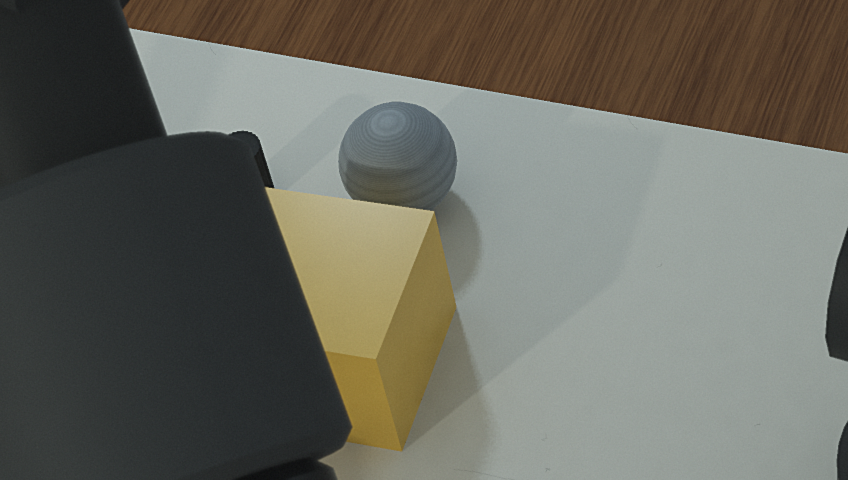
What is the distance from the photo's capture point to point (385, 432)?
2.568ft

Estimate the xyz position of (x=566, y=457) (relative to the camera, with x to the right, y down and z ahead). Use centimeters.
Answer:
(4.7, 7.2, 77.7)

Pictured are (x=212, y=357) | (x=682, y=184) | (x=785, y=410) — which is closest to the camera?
(x=212, y=357)

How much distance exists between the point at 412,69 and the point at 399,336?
1027 mm

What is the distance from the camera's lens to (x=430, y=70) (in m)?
1.78

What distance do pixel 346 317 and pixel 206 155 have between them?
29.6 centimetres

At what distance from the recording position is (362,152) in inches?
32.58

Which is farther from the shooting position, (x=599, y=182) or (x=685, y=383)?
(x=599, y=182)

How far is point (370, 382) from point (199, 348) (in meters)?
0.31

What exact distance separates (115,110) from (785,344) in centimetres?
37.0

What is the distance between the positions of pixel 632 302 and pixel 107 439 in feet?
1.27

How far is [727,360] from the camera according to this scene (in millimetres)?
792

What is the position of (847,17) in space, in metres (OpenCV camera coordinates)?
(0.315, -0.166, 1.748)

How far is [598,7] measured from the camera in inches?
70.68

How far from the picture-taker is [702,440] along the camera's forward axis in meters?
0.77

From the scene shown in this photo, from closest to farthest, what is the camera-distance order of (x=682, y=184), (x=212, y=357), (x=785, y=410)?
(x=212, y=357), (x=785, y=410), (x=682, y=184)

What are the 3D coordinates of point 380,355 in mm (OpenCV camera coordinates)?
(-14, 37, 754)

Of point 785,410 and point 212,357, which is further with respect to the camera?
point 785,410

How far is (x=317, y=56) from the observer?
1809mm

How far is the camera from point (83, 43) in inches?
18.89

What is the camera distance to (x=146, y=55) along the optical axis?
93.1 cm

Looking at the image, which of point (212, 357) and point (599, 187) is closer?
point (212, 357)

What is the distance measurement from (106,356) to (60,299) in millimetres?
14
